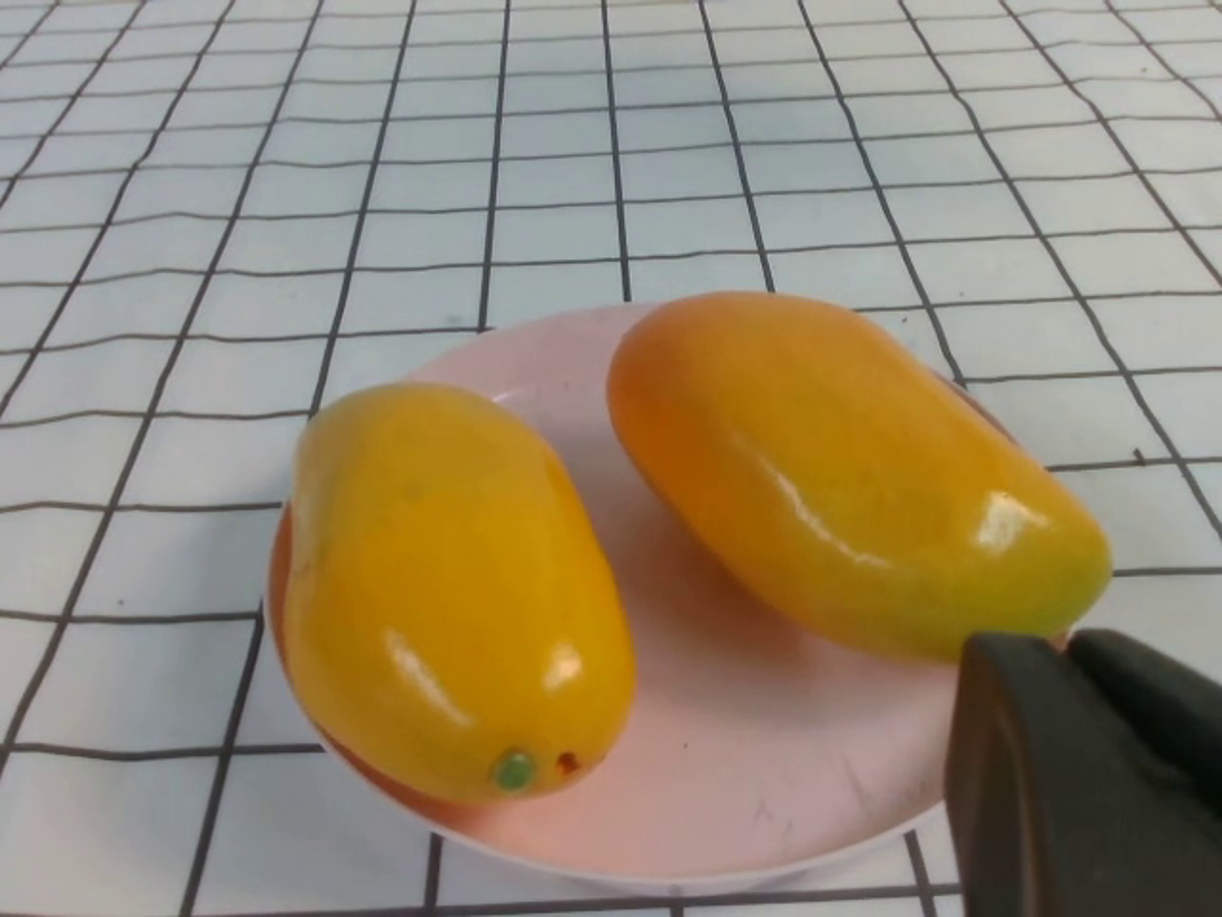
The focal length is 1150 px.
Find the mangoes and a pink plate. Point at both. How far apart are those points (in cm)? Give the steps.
Mangoes: pixel (841, 469), depth ≈ 22.3 cm
Pink plate: pixel (745, 767), depth ≈ 24.5 cm
Gap in the image plane ≈ 6.5 cm
Depth gap = 24.5 - 22.3 = 2.2 cm
Distance = sqrt(gap in the image plane^2 + depth gap^2) = sqrt(6.5^2 + 2.2^2) = 6.9 cm
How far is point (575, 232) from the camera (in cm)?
41.6
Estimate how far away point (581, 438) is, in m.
0.321
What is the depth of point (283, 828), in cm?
24.3
